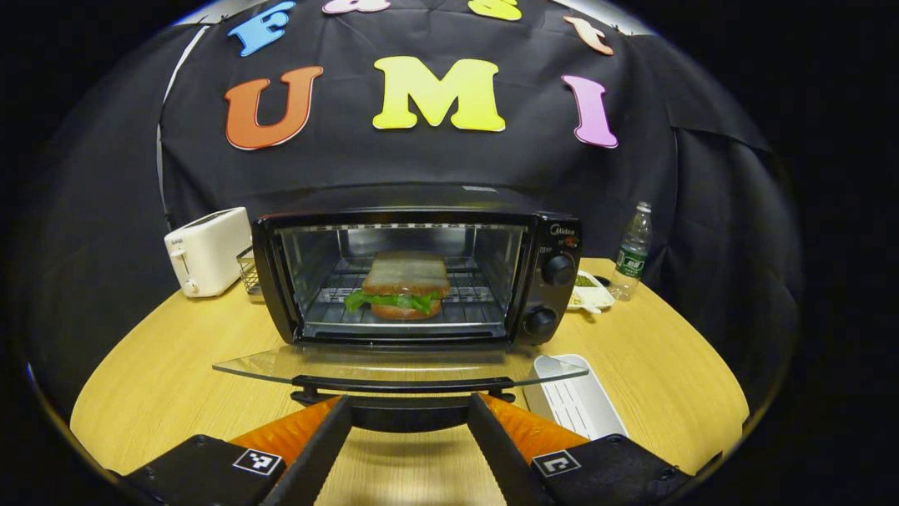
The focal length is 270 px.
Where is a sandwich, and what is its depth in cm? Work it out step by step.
Position in the image: (406, 283)
Edges: (362, 285), (449, 285)
Apparent span = 449 − 362 = 87 px
Physical span ≈ 9.5 cm
Distance from the camera = focal length × physical span ÷ apparent span = 270 × 9.5 ÷ 87 = 29.5 cm
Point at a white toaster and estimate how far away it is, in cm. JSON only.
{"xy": [205, 244], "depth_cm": 36.3}
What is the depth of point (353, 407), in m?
0.132
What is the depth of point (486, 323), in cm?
28.7
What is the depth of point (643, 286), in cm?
43.9
